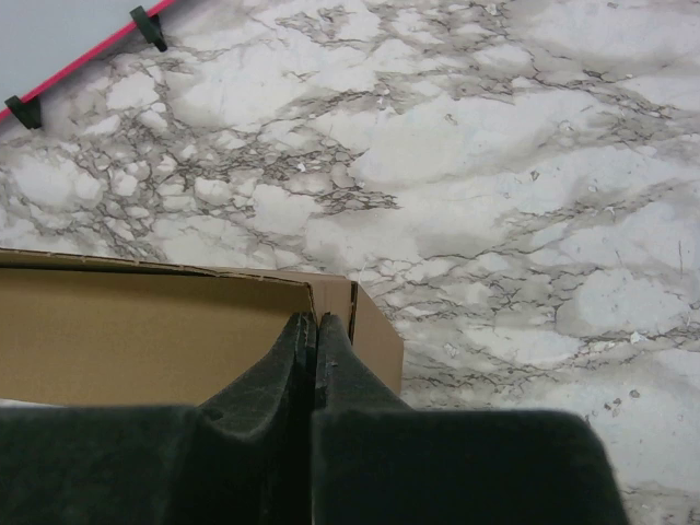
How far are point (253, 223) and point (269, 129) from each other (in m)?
0.09

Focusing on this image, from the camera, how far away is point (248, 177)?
412 mm

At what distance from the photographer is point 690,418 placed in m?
0.31

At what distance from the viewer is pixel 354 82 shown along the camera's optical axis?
1.342 ft

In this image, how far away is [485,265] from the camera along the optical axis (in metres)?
0.35

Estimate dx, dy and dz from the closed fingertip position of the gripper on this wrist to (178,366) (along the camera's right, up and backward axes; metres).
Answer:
(-0.060, -0.022, -0.041)

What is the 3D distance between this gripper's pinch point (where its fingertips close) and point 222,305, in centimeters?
5.9

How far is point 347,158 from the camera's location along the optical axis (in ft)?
1.30

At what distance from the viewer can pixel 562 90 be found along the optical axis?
14.53 inches

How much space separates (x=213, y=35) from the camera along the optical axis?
1.484 feet

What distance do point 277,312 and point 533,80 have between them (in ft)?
1.00

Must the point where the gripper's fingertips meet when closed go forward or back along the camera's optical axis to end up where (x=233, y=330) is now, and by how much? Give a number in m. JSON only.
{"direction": "forward", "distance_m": 0.038}

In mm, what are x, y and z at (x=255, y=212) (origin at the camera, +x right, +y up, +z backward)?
(-81, 42, -403)

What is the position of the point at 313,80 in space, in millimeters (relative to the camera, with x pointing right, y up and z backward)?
(-33, 161, -418)

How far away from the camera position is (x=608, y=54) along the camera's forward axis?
36.8 cm

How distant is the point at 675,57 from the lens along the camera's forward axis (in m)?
0.36

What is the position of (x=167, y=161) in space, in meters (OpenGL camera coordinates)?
(-0.169, 0.093, -0.433)

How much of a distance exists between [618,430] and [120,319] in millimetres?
310

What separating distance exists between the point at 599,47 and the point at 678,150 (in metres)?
0.10

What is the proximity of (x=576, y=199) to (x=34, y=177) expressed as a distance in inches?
19.55

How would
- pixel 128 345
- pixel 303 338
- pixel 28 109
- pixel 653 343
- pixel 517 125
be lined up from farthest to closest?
pixel 28 109, pixel 517 125, pixel 653 343, pixel 128 345, pixel 303 338

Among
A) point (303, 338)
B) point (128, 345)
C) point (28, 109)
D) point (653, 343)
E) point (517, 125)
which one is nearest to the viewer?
point (303, 338)

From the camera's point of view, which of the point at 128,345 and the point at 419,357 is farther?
the point at 419,357

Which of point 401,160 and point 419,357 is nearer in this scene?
point 419,357

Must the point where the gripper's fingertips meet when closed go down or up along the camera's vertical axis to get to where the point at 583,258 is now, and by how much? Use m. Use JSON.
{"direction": "up", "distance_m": 0.023}

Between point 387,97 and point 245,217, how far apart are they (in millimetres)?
156

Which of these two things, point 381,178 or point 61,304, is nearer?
point 61,304
